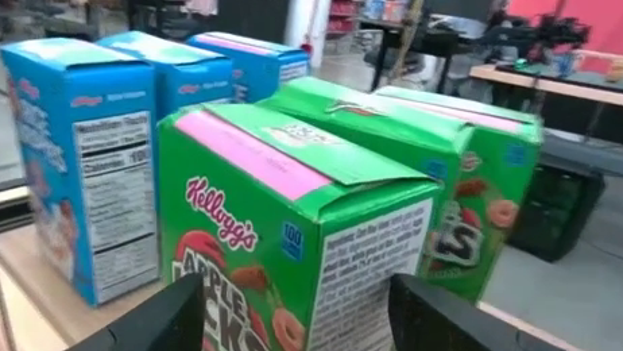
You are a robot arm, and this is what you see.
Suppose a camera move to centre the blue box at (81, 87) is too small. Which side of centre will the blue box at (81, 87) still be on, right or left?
Left
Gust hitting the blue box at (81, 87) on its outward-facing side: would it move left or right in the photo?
Right
